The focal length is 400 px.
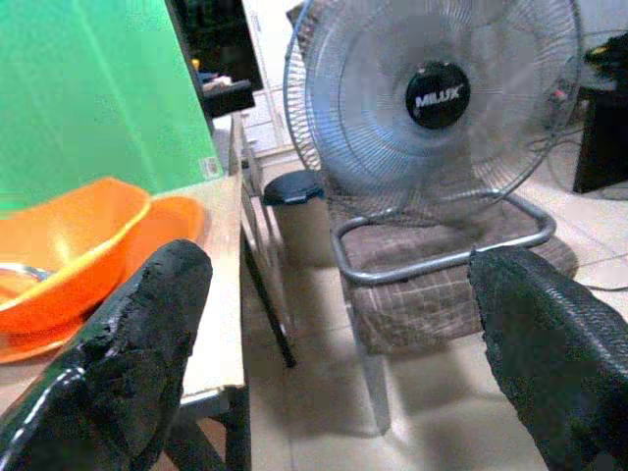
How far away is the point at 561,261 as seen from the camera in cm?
66.6

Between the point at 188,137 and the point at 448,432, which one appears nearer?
the point at 188,137

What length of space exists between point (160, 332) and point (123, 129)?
44.9cm

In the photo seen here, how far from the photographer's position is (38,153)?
460mm

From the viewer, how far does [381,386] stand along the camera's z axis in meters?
0.794

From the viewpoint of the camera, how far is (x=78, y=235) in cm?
36.0

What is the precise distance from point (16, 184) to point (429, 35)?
1.816 ft

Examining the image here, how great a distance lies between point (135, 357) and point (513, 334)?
0.072m

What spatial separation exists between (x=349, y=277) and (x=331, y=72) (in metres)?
0.343

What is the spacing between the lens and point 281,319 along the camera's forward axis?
104.2 centimetres

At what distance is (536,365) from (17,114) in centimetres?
53.4

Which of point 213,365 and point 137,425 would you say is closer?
point 137,425

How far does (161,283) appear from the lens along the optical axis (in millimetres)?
76

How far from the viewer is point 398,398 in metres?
0.931

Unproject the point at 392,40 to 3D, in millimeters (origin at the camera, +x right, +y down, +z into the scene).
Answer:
(109, -259, 549)

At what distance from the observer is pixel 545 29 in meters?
0.538

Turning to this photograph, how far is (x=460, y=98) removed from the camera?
0.566 m

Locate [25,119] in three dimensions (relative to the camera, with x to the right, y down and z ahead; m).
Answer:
(-0.314, -0.121, 0.441)

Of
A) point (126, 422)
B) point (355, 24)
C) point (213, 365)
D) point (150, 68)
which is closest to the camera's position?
point (126, 422)

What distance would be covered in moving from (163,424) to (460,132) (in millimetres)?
603

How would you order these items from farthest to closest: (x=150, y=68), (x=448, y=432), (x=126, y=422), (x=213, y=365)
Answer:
(x=448, y=432)
(x=150, y=68)
(x=213, y=365)
(x=126, y=422)

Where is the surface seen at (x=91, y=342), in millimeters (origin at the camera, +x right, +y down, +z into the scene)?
(-33, 17, 60)
